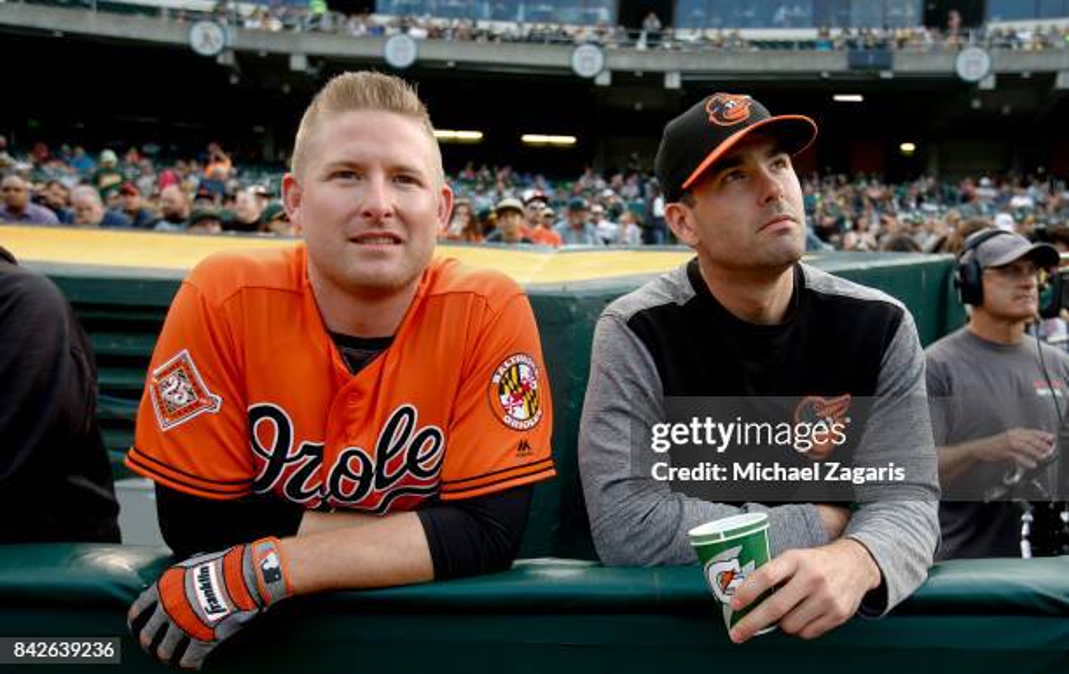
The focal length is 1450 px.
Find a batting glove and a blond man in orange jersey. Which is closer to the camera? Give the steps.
Batting glove: at (208, 601), depth ≈ 159.0 cm
Blond man in orange jersey: at (341, 393), depth ≈ 180.2 cm
Comparison: 159.0 < 180.2
Closer to the camera: batting glove
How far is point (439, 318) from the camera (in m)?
1.854
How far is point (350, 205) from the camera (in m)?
1.775
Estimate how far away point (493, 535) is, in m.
1.720
